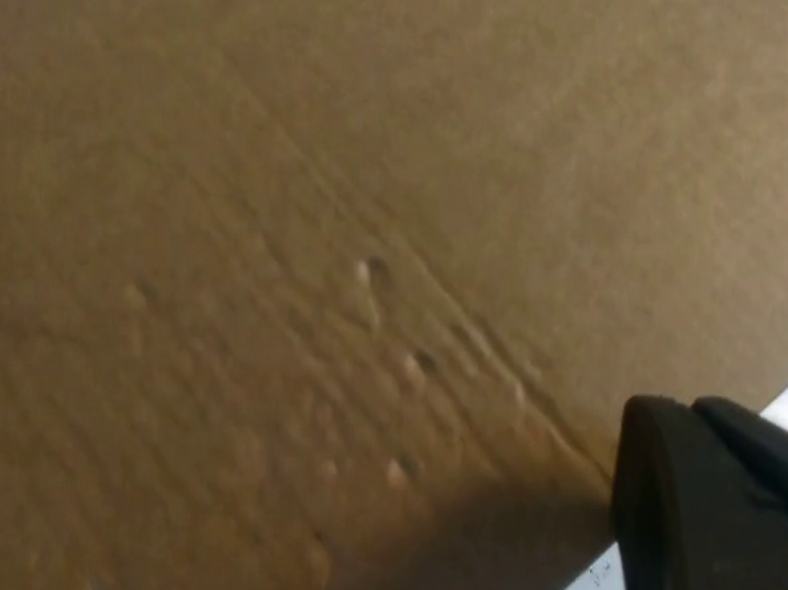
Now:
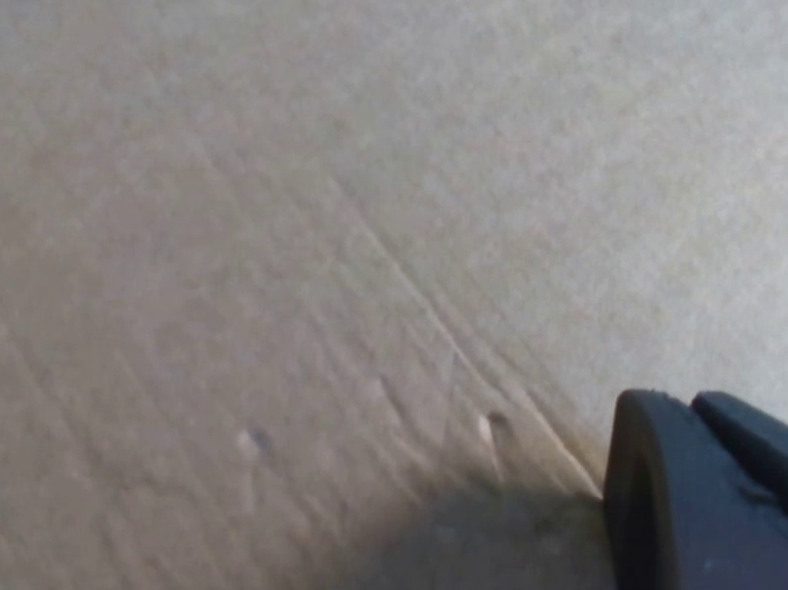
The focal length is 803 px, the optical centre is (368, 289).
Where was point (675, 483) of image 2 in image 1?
on the gripper
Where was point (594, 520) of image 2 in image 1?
moved
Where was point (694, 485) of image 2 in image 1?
on the gripper
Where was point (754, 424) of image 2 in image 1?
on the gripper
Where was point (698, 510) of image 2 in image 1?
on the gripper
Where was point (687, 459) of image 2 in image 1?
on the gripper
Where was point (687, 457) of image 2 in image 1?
on the gripper
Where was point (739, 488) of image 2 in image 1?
on the gripper
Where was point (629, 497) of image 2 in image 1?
on the gripper
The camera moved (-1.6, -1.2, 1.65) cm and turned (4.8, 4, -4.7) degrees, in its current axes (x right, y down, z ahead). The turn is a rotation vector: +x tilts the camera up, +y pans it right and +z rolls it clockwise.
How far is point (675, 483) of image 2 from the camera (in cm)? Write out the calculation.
Match in image 1: it moves with the camera, so can't triangulate
Estimated depth ≈ 8.8 cm
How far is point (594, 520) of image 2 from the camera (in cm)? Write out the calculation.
Match in image 1: it moved, so can't triangulate
Estimated depth ≈ 12.8 cm
